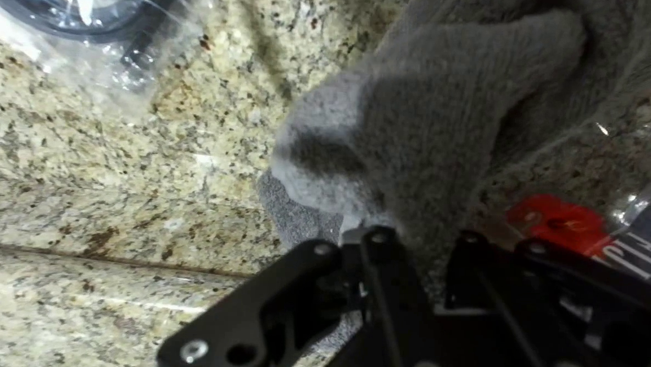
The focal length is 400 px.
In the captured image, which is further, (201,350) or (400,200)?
(400,200)

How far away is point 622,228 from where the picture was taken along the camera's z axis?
0.865ft

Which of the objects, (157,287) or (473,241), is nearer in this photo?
(473,241)

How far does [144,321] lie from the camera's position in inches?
10.93

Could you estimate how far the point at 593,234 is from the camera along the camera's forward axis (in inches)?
10.19

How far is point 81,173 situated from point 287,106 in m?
0.197

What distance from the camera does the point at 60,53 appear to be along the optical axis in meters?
0.285

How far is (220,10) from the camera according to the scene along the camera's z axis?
261 millimetres

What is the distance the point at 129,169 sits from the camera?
1.134 ft

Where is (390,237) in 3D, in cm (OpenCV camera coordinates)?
(2.1, 1.7, 13.0)

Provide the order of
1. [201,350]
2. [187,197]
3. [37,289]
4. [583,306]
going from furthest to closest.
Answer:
[187,197], [37,289], [583,306], [201,350]

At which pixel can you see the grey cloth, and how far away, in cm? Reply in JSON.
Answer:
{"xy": [433, 113], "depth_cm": 12.0}

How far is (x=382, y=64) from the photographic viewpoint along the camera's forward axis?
0.127m

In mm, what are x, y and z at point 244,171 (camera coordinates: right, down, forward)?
(-68, -10, 339)

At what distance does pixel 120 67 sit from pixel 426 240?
25.8 centimetres

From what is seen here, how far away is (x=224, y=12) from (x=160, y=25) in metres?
0.042

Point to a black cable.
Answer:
[92, 24]

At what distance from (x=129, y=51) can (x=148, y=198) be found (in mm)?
136

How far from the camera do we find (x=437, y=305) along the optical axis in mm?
126
